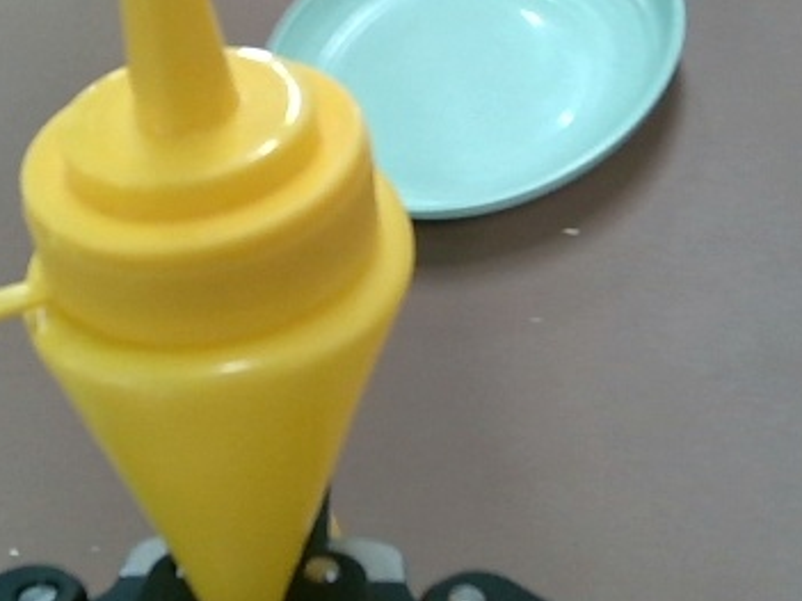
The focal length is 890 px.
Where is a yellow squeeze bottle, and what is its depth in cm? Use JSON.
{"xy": [225, 243], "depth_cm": 8.5}
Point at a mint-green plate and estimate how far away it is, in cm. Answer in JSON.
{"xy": [503, 37], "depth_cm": 43.3}
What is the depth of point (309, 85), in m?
0.094
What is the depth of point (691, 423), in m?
0.297
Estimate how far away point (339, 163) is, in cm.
8.8
